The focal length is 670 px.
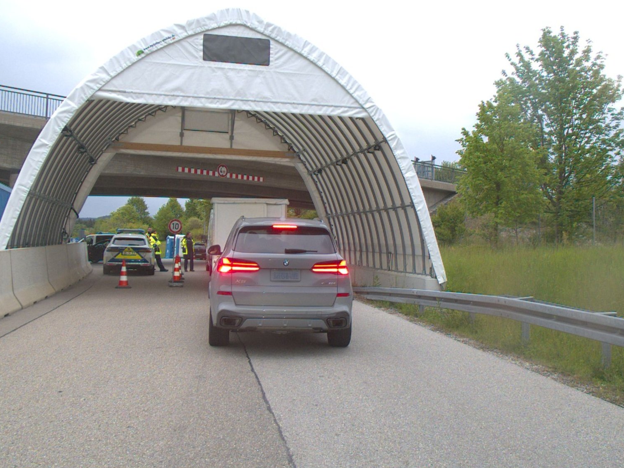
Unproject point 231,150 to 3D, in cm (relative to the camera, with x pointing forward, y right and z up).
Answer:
(2587, -312, 307)

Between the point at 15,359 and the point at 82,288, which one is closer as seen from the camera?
the point at 15,359

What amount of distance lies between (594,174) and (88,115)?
27328mm

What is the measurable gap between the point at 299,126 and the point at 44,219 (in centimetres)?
899

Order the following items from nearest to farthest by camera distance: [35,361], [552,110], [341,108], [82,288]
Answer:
[35,361] < [341,108] < [82,288] < [552,110]

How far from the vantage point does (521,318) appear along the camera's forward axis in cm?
959

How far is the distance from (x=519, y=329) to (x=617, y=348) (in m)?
2.80

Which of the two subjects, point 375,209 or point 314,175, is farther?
point 314,175

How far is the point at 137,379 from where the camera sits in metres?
7.09

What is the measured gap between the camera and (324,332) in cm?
939

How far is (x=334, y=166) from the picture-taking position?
23319 millimetres

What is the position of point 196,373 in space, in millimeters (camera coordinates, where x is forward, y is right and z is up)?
(7440, -1283, -1477)

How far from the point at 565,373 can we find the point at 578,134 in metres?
26.6

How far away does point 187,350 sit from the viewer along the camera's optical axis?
8.91 metres

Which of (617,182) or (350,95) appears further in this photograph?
(617,182)

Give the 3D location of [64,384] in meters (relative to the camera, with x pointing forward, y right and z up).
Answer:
(6.74, -2.49, -1.45)

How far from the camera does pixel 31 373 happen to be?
7233mm

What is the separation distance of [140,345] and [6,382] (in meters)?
2.42

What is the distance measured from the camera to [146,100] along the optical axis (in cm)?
1550

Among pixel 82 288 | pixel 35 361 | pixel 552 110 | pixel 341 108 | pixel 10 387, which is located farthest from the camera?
pixel 552 110

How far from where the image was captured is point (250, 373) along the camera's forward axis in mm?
7902

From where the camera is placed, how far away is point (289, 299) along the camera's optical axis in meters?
8.54

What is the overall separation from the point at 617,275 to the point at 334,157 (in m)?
12.1
